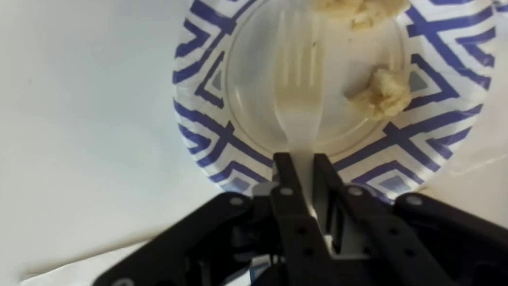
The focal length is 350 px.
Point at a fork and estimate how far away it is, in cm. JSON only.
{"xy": [299, 48], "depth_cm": 18.0}
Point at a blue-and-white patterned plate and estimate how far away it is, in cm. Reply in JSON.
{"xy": [434, 44], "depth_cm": 17.0}
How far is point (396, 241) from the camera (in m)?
0.093
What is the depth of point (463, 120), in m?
0.177
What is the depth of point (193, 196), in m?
0.222
